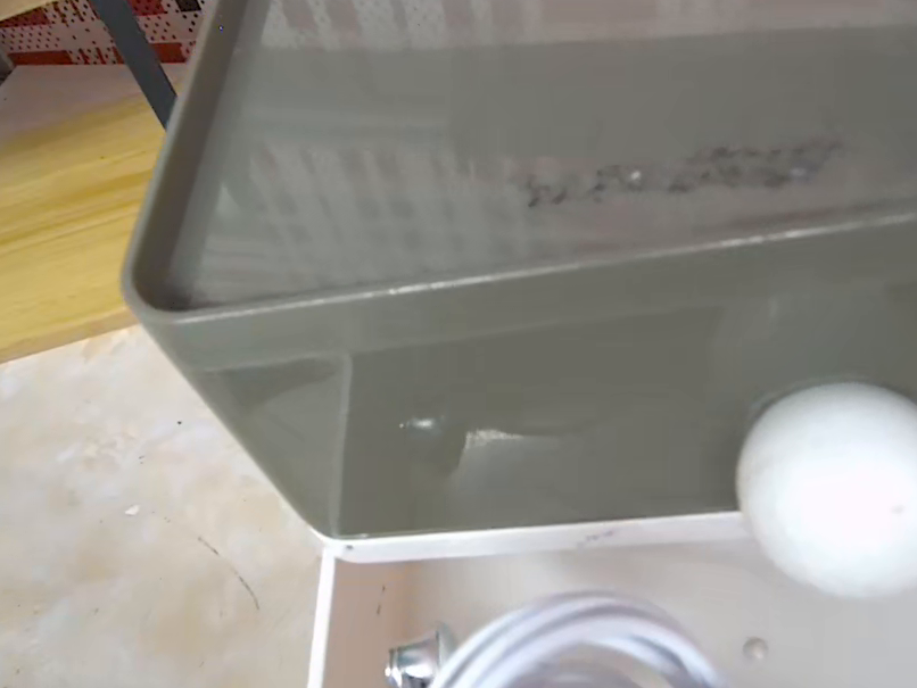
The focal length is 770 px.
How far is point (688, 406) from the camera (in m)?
0.120
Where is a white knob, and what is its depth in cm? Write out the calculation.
Pixel: (850, 480)
Edge pixels: (811, 585), (889, 390)
Span in the image = √((889 − 811)² + (585 − 390)²) = 210 px
Real span ≈ 2.8 cm
Depth = focal length × real span ÷ span in the image = 770 × 2.8 ÷ 210 = 10.3 cm
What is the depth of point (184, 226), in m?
0.128
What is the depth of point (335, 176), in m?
0.129
